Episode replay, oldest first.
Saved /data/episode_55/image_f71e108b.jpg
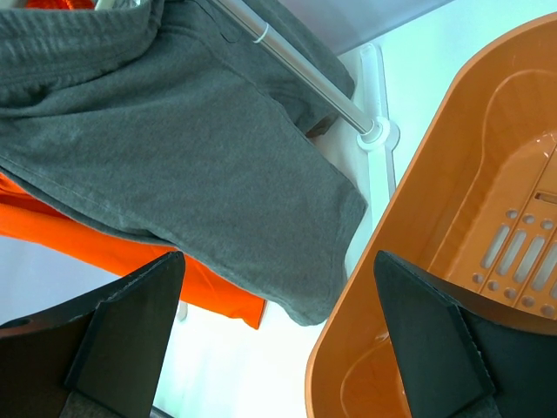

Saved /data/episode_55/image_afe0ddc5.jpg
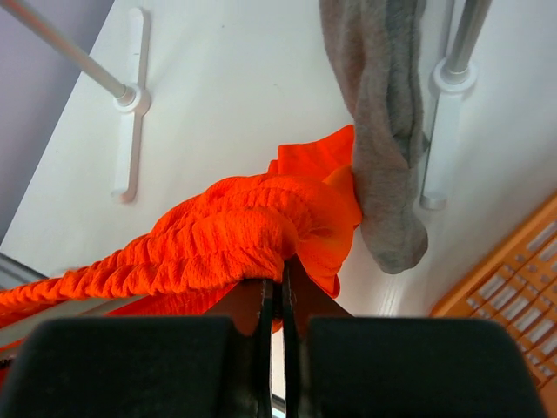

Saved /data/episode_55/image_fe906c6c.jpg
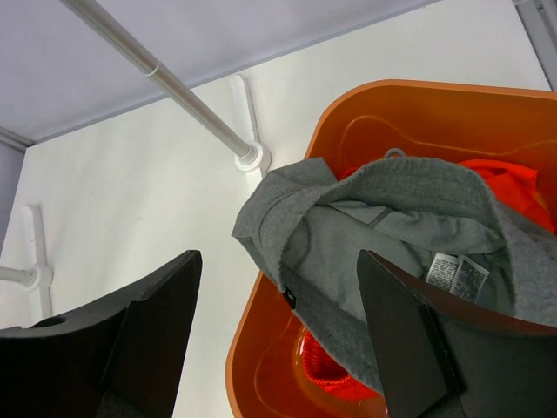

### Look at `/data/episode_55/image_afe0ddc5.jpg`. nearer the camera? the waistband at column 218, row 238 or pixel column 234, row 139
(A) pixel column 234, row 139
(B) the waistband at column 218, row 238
B

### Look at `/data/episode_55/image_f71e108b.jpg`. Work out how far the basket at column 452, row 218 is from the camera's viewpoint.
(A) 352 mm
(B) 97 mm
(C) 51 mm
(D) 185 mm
A

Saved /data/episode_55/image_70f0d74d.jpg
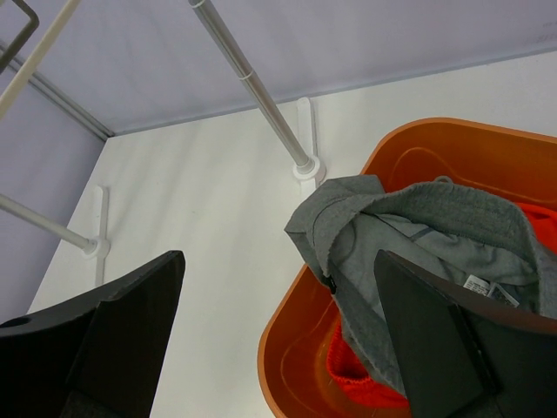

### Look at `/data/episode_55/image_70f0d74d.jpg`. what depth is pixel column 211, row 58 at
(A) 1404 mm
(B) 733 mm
B

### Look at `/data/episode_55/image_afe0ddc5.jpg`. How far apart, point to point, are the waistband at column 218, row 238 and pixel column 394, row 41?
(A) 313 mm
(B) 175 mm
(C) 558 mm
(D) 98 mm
D

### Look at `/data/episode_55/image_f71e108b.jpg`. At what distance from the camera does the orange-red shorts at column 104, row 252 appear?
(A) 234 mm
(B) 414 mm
B

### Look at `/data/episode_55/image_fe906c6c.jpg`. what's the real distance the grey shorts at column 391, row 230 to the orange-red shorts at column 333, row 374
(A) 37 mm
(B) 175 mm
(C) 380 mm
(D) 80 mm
B

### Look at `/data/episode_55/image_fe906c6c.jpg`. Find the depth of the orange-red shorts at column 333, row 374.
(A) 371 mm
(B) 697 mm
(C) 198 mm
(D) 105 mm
A

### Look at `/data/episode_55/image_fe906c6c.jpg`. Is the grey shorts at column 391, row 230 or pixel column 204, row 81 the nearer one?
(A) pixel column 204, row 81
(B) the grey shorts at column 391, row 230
B

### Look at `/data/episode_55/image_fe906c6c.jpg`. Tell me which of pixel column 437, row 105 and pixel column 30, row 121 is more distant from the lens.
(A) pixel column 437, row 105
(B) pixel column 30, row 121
B

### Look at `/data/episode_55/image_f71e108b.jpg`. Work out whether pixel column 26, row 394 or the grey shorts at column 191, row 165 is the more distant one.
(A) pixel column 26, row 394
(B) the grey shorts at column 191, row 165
B

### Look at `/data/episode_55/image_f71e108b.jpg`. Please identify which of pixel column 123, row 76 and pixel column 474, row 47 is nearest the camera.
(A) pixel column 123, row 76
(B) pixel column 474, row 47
A

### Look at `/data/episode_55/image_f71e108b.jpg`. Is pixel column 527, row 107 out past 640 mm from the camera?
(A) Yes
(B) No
B

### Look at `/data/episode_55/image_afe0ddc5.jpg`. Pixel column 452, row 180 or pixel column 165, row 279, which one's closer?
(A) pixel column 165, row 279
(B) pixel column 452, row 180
A

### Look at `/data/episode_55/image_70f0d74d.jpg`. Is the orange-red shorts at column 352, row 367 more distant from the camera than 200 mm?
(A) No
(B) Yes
B

